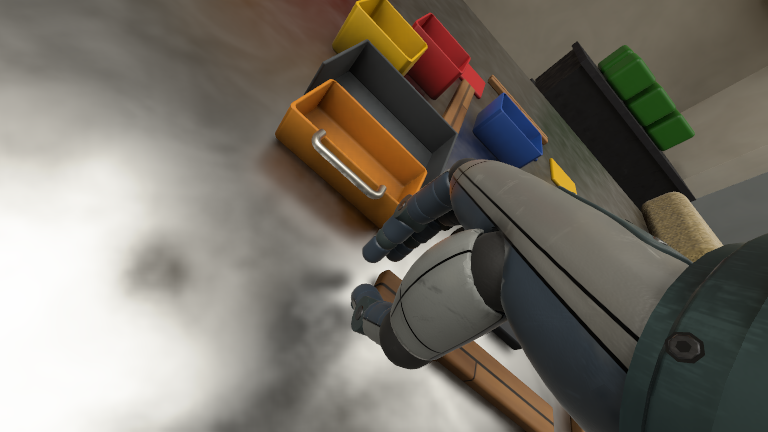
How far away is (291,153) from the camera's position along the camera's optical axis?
23.3cm

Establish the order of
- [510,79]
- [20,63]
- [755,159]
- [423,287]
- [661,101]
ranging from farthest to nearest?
[755,159] → [661,101] → [510,79] → [20,63] → [423,287]

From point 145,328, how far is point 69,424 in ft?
0.121

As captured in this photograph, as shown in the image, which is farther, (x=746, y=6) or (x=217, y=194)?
(x=746, y=6)

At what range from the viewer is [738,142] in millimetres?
1995

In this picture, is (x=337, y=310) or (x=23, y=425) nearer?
(x=23, y=425)

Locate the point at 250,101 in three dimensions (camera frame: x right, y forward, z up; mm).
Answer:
(-102, 232, 88)

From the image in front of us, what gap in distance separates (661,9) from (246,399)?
3.802 m

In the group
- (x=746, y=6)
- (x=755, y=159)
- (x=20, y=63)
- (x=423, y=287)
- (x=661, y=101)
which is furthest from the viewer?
(x=746, y=6)

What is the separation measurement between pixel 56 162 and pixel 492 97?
0.661m

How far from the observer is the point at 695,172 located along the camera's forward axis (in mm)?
2085

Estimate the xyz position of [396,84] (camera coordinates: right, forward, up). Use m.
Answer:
(0.014, 0.329, 0.143)

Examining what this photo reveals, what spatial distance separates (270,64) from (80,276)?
0.211m

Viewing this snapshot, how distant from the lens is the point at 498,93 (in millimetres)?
667

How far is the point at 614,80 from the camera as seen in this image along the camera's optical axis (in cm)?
178.4

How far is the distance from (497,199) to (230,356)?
5.74 inches

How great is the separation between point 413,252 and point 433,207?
12.7cm

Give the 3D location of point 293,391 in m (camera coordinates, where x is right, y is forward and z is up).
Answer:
(-0.048, 0.160, -0.093)

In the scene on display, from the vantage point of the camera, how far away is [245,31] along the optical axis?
265 mm

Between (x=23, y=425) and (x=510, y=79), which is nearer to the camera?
(x=23, y=425)

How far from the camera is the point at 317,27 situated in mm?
340

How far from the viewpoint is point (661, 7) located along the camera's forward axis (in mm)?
2504

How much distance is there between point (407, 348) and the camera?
100mm
